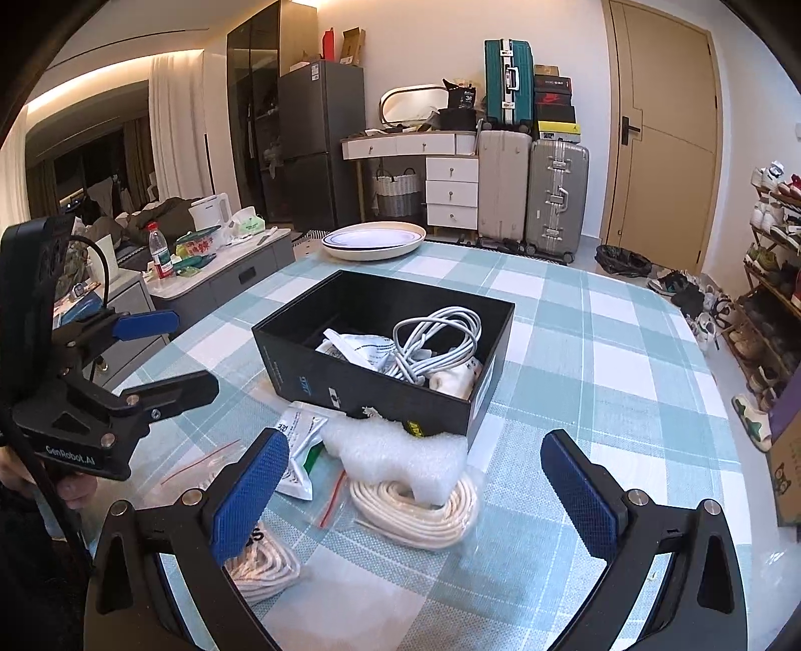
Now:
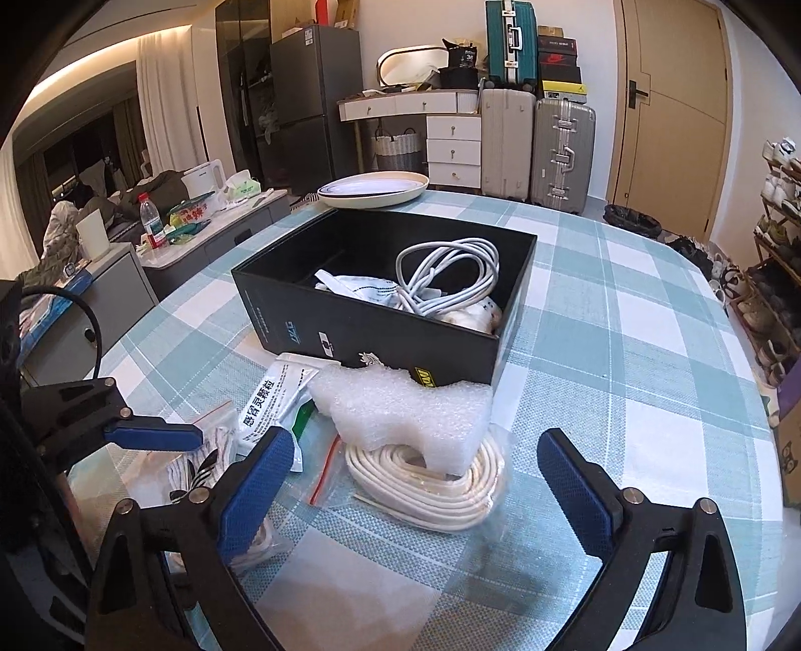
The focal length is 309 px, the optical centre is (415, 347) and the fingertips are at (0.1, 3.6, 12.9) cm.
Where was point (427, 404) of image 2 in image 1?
[415, 450]
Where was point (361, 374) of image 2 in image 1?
[364, 424]
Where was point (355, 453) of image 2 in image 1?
[358, 487]
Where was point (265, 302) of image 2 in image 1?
[281, 358]
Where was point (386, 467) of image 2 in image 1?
[382, 498]
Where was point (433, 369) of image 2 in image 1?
[421, 422]
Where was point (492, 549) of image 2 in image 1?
[467, 564]
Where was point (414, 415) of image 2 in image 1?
[405, 459]
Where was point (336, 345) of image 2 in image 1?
[342, 399]
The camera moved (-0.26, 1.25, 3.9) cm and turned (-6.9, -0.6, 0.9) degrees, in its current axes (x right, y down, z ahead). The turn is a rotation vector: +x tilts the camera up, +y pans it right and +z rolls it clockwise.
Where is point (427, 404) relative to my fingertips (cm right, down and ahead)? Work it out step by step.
Match in image 1: (415, 450)
Lens distortion: small
With the camera's turn undone = (415, 450) rotated by (6.9, 0.6, -0.9) degrees = (419, 410)
Shift in x = 419 − 427 = -8 px, too small to triangulate
Depth by eye ≈ 13.2 cm
Right of the camera = (x − centre x) × depth ÷ focal length = (427 − 415) × 13.2 ÷ 309 = 0.5 cm
Down from the camera = (y − centre y) × depth ÷ focal length = (404 − 347) × 13.2 ÷ 309 = 2.4 cm
From the fingertips = (right, down, depth) − fingertips = (0.5, 2.4, 13.2) − (0.1, 3.6, 12.9) = (0.4, -1.2, 0.3) cm
Between the fingers? maybe
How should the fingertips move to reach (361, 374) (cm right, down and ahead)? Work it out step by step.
Match in image 1: (364, 424)
Lens distortion: too large to triangulate
Depth by eye ≈ 15.2 cm
Right of the camera = (x − centre x) × depth ÷ focal length = (361 − 415) × 15.2 ÷ 309 = -2.7 cm
Down from the camera = (y − centre y) × depth ÷ focal length = (374 − 347) × 15.2 ÷ 309 = 1.3 cm
From the fingertips = (right, down, depth) − fingertips = (-2.7, 1.3, 15.2) − (0.1, 3.6, 12.9) = (-2.8, -2.3, 2.3) cm
Between the fingers? no
